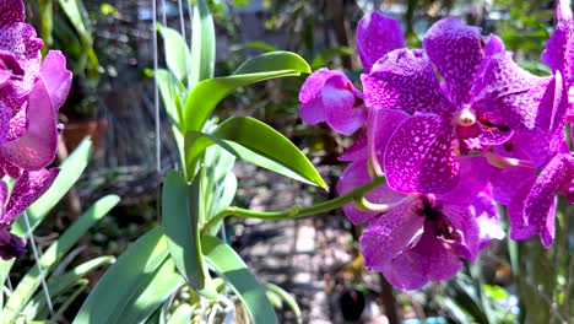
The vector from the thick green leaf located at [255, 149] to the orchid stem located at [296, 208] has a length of 1.5 inches.
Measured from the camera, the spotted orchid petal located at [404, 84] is 16.7 inches away.
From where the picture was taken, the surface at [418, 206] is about 18.6 inches away.
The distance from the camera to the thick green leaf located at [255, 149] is 18.5 inches.
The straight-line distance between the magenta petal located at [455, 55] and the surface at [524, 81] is 1.4 inches.
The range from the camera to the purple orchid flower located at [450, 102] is 17.1 inches.
